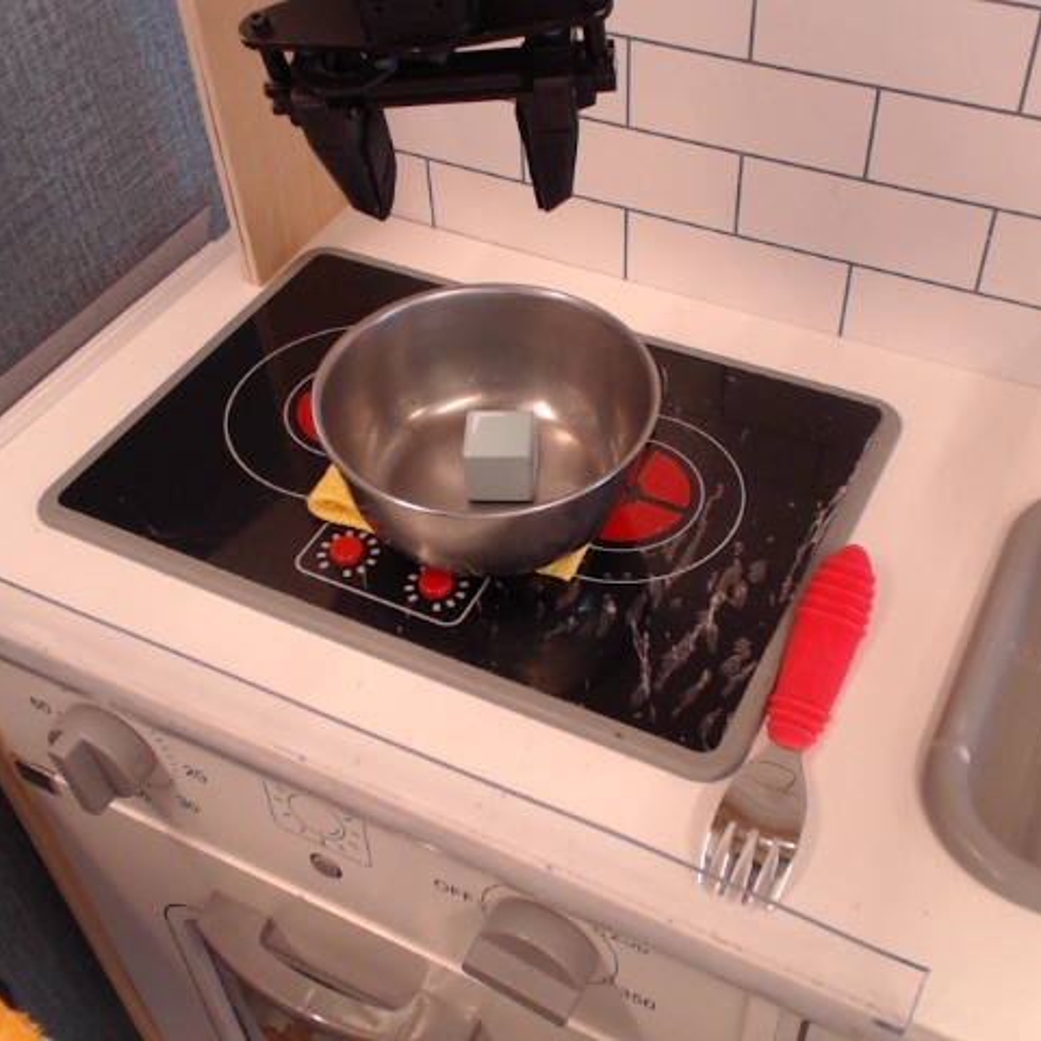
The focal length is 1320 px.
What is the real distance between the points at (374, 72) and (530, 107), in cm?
4.7
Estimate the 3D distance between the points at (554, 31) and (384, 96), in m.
0.056
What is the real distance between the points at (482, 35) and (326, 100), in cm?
5.0
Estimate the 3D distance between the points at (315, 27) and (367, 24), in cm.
2.1
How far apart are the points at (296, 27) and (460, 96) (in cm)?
4.9
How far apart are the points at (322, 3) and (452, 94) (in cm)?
4.3
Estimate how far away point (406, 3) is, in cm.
34.2
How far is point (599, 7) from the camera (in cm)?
35.1
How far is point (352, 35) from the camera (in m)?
0.358
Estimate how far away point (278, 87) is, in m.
0.378
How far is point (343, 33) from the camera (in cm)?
35.9
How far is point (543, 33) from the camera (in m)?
0.353
